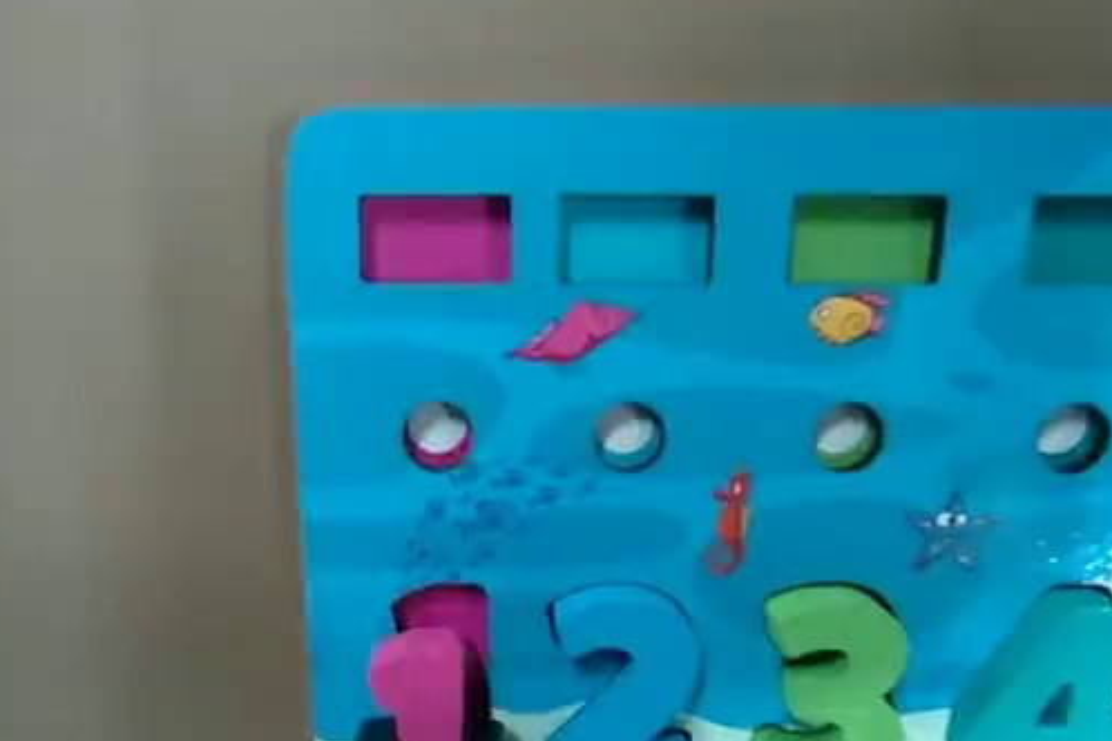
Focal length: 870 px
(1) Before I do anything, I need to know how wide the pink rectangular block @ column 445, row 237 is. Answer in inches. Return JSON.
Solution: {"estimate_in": 0.6}
